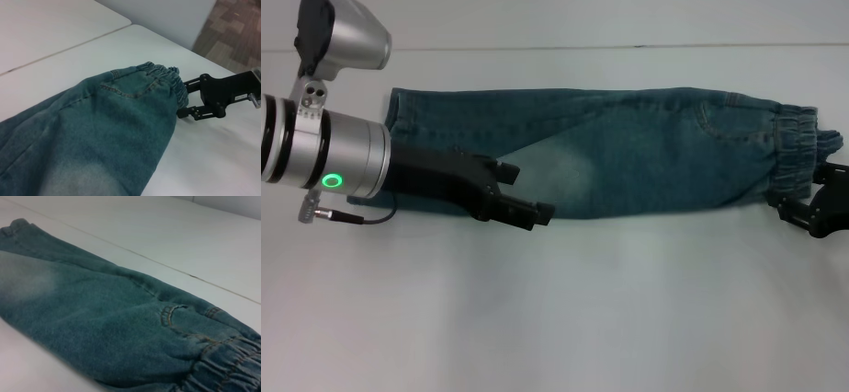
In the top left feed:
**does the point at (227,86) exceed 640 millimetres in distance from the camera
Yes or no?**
no

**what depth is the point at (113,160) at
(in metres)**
0.334 metres

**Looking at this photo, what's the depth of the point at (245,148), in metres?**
0.459 metres

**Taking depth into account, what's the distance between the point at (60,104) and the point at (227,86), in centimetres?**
27.9 centimetres

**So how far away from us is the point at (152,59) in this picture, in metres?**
0.641 metres

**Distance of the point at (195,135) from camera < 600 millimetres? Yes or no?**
yes

